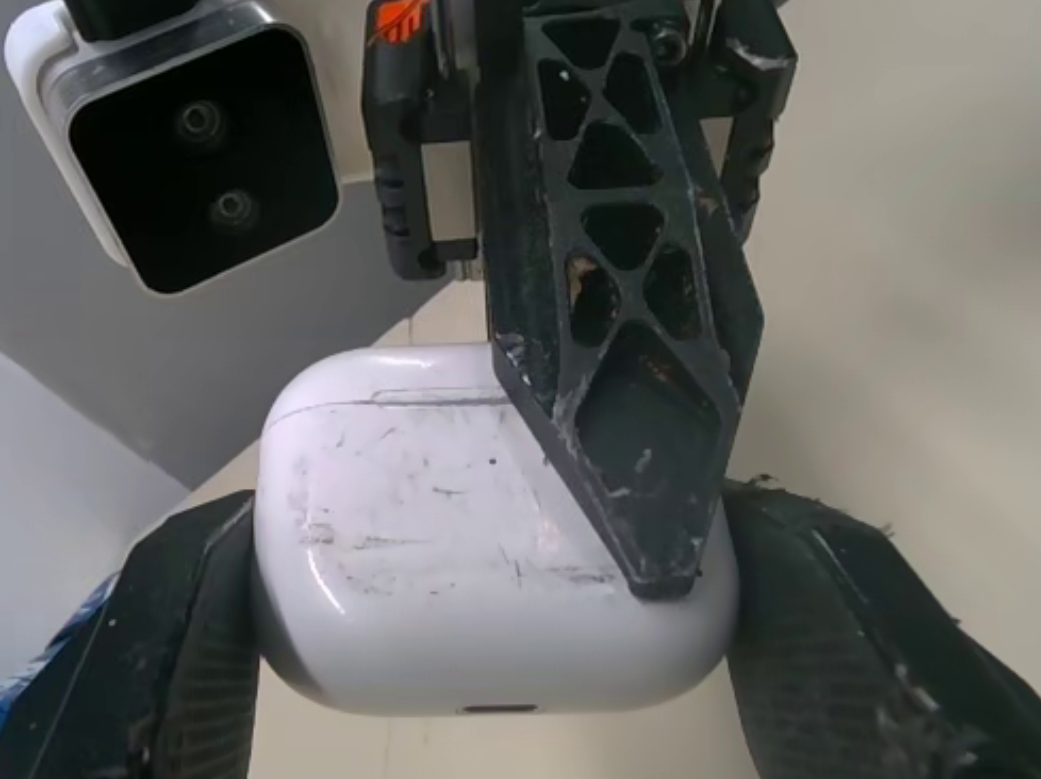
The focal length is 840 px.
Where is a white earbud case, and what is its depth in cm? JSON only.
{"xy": [465, 550], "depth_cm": 8.3}
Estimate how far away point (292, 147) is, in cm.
14.5
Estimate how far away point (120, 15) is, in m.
0.136
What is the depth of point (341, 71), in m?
0.151
